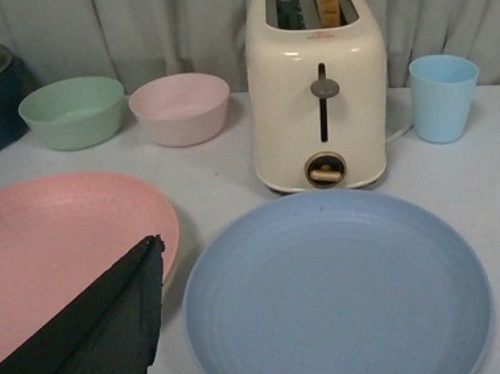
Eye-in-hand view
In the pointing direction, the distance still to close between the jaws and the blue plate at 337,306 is 201 millimeters.
